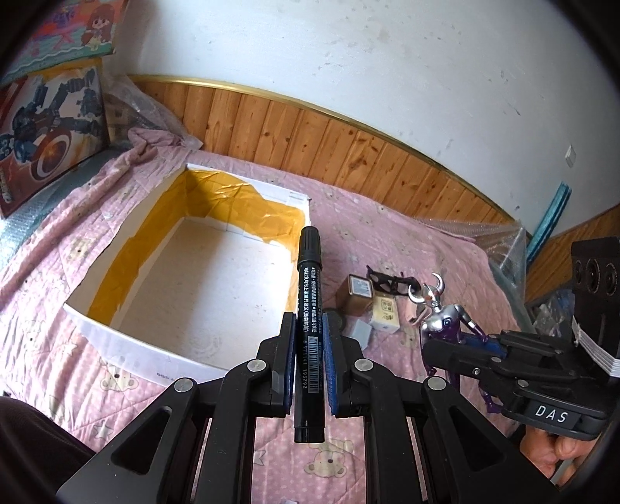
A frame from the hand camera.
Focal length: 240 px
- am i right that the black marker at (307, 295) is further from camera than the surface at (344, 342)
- Yes.
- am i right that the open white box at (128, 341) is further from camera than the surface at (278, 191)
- No.
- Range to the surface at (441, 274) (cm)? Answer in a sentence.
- From the lens, the surface at (441, 274) is about 59.9 cm away.
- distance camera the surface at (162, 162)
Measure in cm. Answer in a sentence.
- In this image, the depth of the surface at (162, 162) is roughly 53.5 cm.
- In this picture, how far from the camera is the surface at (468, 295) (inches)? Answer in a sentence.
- In camera coordinates, the surface at (468, 295) has a depth of 22.9 in.
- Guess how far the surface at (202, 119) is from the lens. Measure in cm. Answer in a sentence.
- The surface at (202, 119) has a depth from the camera of 61.2 cm.
